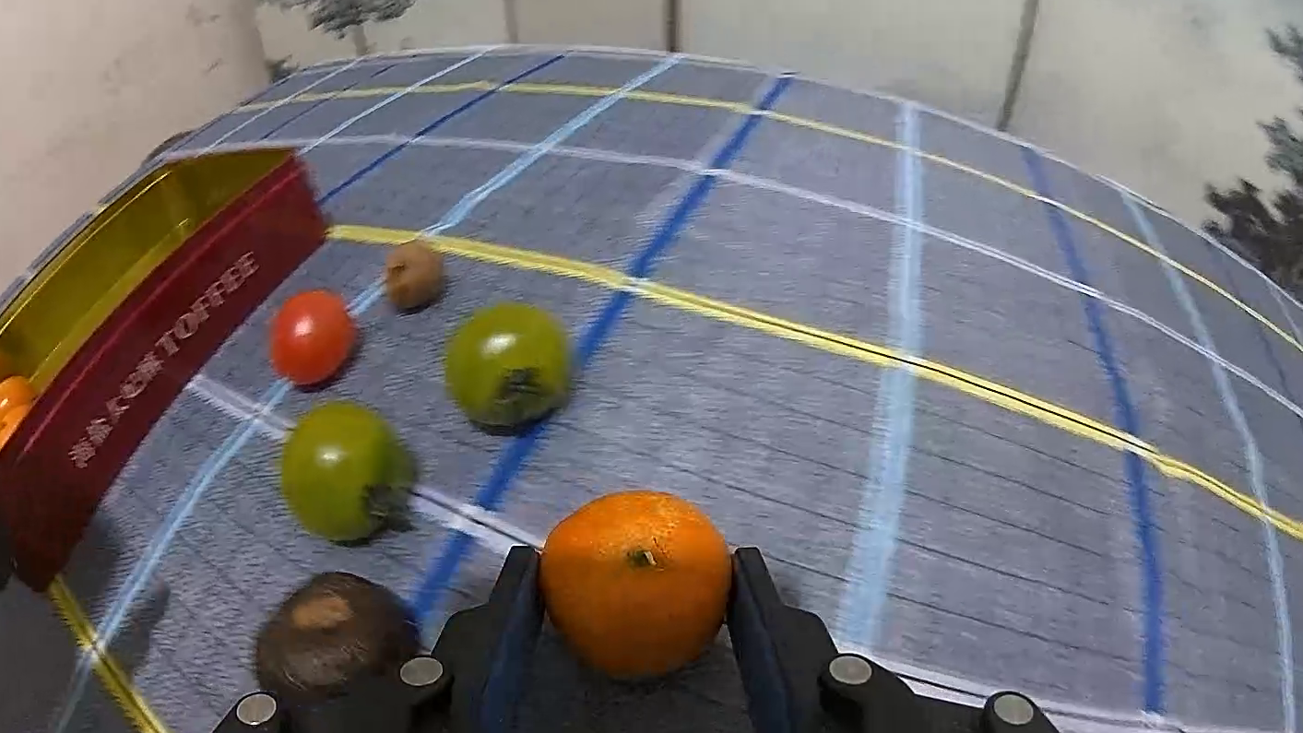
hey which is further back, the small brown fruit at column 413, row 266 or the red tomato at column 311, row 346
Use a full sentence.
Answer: Given the small brown fruit at column 413, row 266 and the red tomato at column 311, row 346, the farther one from the lens is the small brown fruit.
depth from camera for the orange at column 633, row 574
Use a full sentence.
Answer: The orange at column 633, row 574 sits 10.0 cm from the camera.
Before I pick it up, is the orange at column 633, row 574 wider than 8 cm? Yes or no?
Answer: No
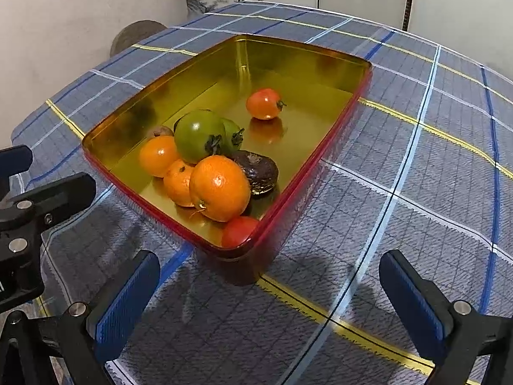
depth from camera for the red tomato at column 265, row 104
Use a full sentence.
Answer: The red tomato at column 265, row 104 sits 23.8 cm from the camera.
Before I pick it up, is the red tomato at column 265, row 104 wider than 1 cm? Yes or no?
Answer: Yes
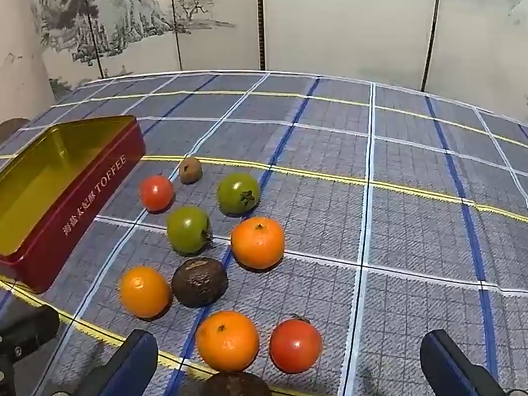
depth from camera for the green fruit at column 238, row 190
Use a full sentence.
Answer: The green fruit at column 238, row 190 sits 25.7 cm from the camera.
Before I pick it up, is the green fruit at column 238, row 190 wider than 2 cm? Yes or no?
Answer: Yes
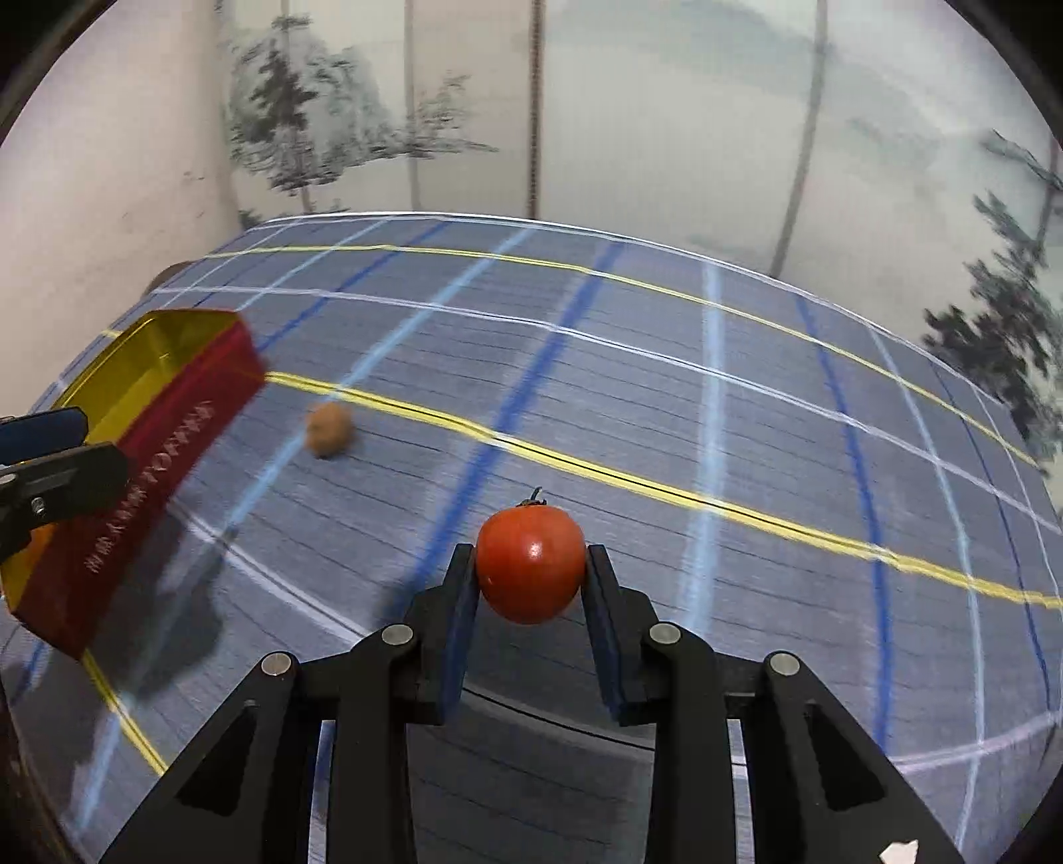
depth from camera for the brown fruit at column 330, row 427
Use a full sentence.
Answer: The brown fruit at column 330, row 427 sits 17.7 cm from the camera.
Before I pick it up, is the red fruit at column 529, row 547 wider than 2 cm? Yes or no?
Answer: Yes
